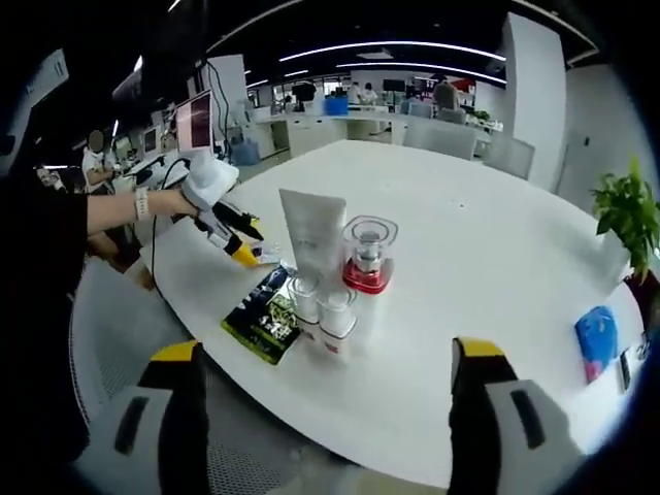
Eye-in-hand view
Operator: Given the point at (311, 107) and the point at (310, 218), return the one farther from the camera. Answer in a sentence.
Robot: In this photo, of the point at (311, 107) and the point at (310, 218), the more distant one is the point at (311, 107).
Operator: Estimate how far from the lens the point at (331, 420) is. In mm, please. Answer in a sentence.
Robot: The estimated depth of the point at (331, 420) from the camera is 176 mm.
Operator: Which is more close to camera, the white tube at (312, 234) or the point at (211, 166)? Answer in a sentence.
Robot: Of the white tube at (312, 234) and the point at (211, 166), nearest the camera position is the white tube at (312, 234).
